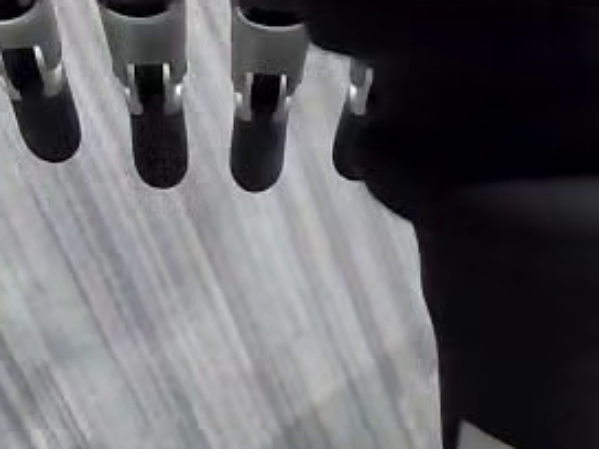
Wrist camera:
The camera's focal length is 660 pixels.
In terms of distance to the camera, between pixel (597, 254) and pixel (117, 177) the larger belongs to pixel (117, 177).
Relative to the camera, pixel (69, 254) sits at a depth of 65.7 cm.
The camera depth at pixel (223, 357) is 74.9 cm.
Measured in 3D, the distance from pixel (117, 177) to pixel (597, 254) is 68.1 cm.
The camera sees pixel (95, 267) at a depth of 67.1 cm.
Pixel (133, 434) sits 67.7 cm from the camera.
The image puts pixel (84, 256) at a depth of 66.4 cm.
